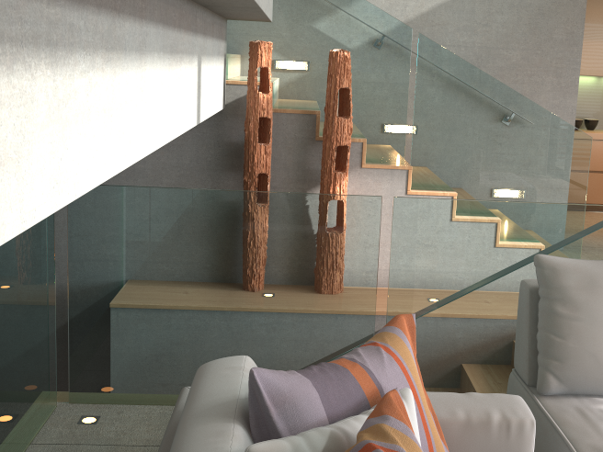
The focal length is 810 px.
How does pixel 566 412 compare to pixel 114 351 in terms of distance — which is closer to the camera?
pixel 566 412

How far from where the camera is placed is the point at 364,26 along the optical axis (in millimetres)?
5402

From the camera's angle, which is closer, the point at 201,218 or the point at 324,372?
the point at 324,372

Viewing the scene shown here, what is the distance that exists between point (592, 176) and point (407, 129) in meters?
3.22

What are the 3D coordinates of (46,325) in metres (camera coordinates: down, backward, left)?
(0.41, -3.43, 1.05)

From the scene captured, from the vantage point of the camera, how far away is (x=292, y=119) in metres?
5.44

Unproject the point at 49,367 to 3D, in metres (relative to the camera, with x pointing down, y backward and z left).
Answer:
(0.59, -3.50, 1.05)

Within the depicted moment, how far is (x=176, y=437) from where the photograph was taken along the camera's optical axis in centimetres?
178

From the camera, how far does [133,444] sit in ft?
10.9

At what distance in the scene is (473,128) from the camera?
554cm

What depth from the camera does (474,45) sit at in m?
6.72

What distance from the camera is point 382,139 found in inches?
219

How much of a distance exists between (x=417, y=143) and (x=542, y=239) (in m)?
2.15

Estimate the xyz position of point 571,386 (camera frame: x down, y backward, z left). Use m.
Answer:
(0.57, -2.86, -0.96)

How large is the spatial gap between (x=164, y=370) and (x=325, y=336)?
2.37 feet

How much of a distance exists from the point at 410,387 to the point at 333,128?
3335 mm

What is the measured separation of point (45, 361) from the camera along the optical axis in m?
3.45

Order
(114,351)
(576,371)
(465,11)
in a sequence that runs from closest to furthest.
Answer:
1. (576,371)
2. (114,351)
3. (465,11)

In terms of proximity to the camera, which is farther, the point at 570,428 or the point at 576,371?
the point at 576,371

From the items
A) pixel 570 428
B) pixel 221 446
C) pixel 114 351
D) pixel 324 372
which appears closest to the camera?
pixel 221 446

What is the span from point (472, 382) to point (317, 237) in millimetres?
972

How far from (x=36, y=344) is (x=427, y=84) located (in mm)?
3226

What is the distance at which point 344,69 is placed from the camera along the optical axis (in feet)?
17.0
